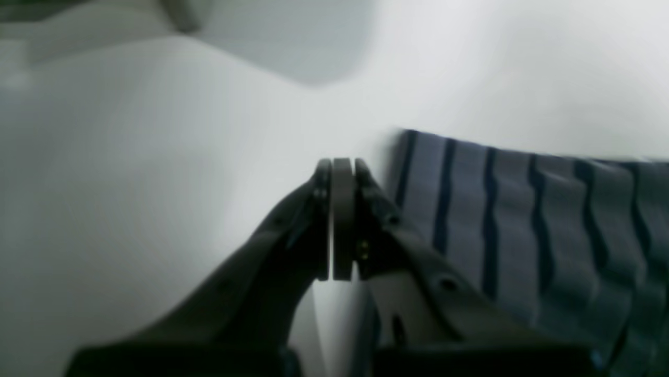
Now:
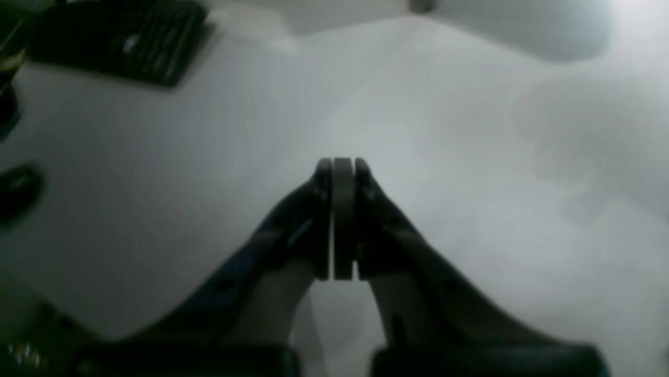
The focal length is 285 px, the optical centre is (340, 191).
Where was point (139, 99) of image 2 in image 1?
out of view
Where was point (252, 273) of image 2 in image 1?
on the gripper
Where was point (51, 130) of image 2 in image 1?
out of view
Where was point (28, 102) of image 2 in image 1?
out of view
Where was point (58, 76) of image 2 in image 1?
out of view
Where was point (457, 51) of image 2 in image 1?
[183, 81]
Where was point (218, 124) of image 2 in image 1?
out of view
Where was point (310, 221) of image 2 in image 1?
on the gripper
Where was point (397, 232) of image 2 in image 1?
on the gripper
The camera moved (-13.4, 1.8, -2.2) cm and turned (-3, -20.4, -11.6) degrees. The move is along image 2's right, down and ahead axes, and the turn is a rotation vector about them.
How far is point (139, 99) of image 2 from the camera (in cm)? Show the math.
Match in image 1: out of view, so can't triangulate
Depth by eye: about 34.4 cm
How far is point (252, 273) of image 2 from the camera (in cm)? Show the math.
Match in image 1: it moves with the camera, so can't triangulate
Depth by eye: about 6.5 cm
